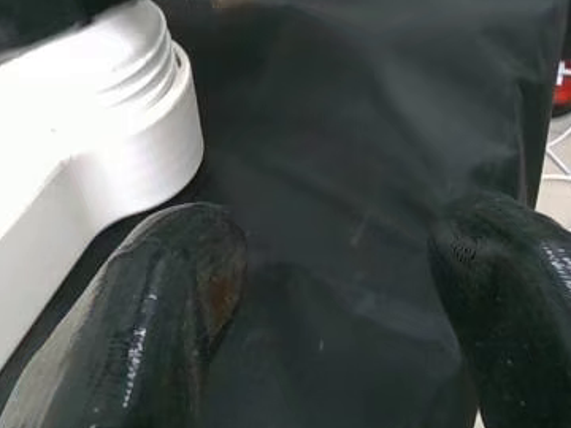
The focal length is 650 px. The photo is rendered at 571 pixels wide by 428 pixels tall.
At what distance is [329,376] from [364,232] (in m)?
0.05

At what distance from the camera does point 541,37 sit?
0.932 feet

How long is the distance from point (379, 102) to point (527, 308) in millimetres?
189

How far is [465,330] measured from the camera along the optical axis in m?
0.09

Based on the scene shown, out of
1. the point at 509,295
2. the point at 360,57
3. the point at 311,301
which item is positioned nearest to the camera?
the point at 509,295

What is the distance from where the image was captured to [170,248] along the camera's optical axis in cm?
7.9

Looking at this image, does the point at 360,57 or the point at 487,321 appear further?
the point at 360,57

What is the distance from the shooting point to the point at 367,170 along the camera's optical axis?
0.23 metres

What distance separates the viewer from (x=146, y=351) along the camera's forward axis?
0.210ft

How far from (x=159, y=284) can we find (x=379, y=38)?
0.759 ft

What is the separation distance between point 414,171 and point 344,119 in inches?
1.43

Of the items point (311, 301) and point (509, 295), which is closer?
point (509, 295)

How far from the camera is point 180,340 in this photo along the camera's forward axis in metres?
0.07

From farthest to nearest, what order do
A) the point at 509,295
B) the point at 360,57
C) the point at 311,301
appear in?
the point at 360,57
the point at 311,301
the point at 509,295

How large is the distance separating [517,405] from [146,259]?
45 mm

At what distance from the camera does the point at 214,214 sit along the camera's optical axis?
0.09 meters

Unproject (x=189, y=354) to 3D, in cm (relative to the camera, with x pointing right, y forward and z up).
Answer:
(-1.0, 7.0, -1.5)

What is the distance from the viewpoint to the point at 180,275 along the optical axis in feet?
0.24

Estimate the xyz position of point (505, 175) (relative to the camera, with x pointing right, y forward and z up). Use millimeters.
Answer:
(77, 231, 14)

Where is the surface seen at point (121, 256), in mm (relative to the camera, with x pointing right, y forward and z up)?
(-20, 80, -5)

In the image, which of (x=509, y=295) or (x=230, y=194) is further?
(x=230, y=194)

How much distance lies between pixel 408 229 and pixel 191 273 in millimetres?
146

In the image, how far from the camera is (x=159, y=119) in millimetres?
187
